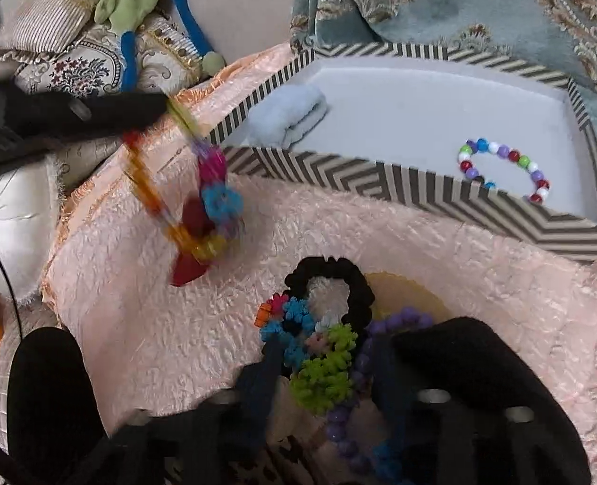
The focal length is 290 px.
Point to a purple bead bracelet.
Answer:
(357, 405)

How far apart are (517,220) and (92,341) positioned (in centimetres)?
33.0

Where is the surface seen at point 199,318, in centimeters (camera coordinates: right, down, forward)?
(-6.4, 4.8, 17.5)

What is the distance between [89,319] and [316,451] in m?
0.236

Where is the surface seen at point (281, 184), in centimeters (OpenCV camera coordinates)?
(-1.4, -4.7, 23.0)

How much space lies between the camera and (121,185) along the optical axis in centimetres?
37.6

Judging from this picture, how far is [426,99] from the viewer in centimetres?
24.6

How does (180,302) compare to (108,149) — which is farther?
(108,149)

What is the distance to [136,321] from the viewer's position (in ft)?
0.630

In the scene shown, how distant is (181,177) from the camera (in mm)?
267

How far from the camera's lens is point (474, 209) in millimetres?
144

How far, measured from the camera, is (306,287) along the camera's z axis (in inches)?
6.46

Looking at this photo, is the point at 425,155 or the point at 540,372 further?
the point at 425,155

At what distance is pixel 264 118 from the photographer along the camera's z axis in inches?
9.42

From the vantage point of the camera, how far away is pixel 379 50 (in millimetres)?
295

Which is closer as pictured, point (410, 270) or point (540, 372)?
point (540, 372)

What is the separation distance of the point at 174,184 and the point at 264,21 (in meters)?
0.507

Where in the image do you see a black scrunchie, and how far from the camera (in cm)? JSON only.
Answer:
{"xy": [333, 285], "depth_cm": 16.1}

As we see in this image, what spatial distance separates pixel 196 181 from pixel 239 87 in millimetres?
231
